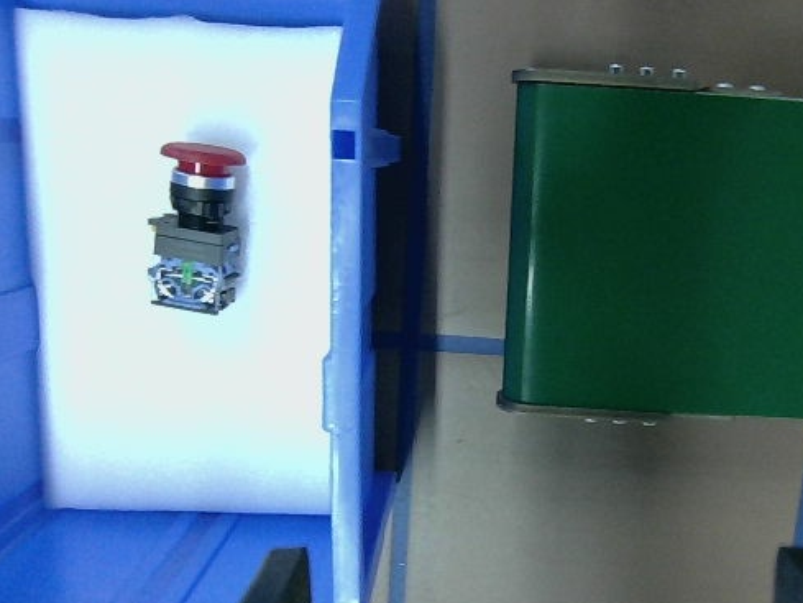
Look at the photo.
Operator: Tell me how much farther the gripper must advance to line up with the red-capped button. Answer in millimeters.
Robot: 197 mm
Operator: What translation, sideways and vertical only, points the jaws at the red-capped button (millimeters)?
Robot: 146 mm left / 95 mm up
